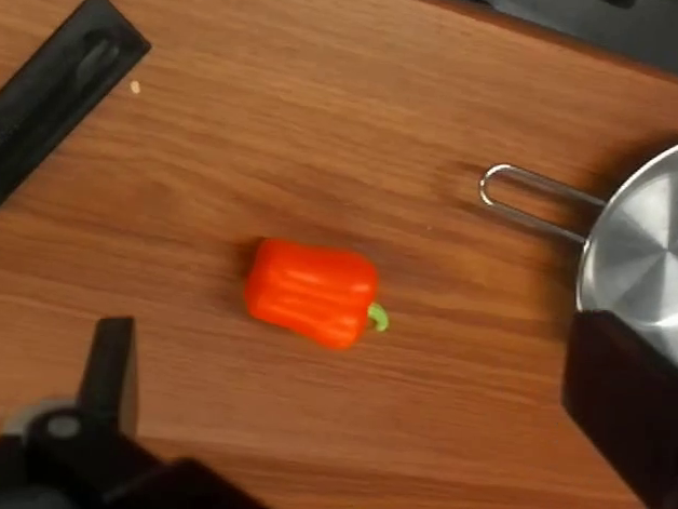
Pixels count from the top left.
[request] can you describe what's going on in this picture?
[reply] a camera is looking down at a wood-grain surface with a bright orange-red bell pepper near the middle. a shiny metal pan with a wire loop handle is partly visible on the right, and a black object pokes in at the upper left. dark gripper parts show at the lower corners.
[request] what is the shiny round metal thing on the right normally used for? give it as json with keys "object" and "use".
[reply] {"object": "metal pan", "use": "cooking or heating food"}
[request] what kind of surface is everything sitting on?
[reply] it's a brown surface with a wood grain look.
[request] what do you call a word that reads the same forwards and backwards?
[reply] it's called a palindrome, like "level".
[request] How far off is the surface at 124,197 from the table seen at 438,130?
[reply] Approx. 6.2 in.
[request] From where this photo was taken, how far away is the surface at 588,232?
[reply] Approx. 16.6 in.
